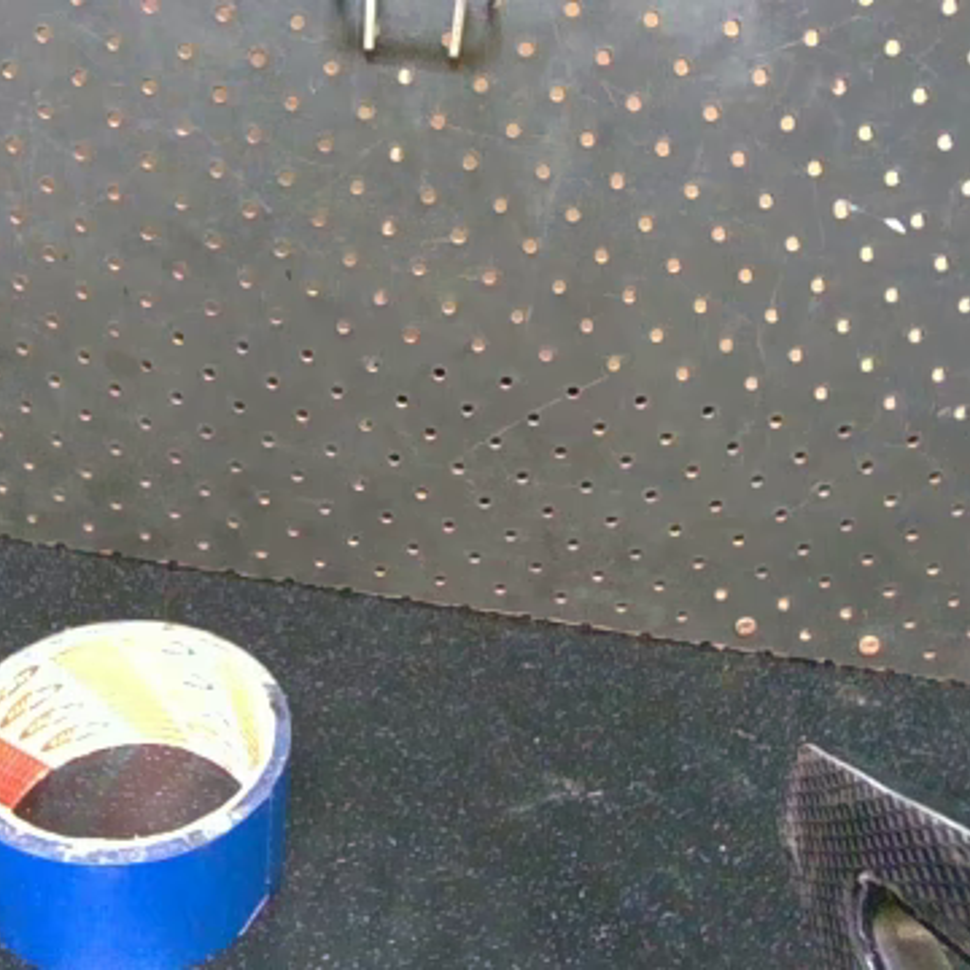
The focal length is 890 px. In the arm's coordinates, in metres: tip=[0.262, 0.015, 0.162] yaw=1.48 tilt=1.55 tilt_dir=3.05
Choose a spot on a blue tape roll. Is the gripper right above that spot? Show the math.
Blue tape roll: pixel (122, 793)
Where the gripper would land: below the image
Error right in the image: about -0.068 m
Error up in the image: about 0.125 m
Image right, in the arm's axes = (cos(yaw), sin(yaw)) = (cos(1.48), sin(1.48)) = (0.091, 0.996)
Image up, in the arm's axes = (-sin(yaw), cos(yaw)) = (-0.996, 0.091)
Move = error right * image right + error up * image up = -0.068 * (0.091, 0.996) + 0.125 * (-0.996, 0.091) = (-0.131, -0.056) m
New position = tip + move = (0.262, 0.015) + (-0.131, -0.056) = (0.131, -0.041) m
Distance to move = sqrt((-0.131)^2 + (-0.056)^2) = 0.142 m
Lined up (within 0.02 m)? 0.142 >= 0.02, so no
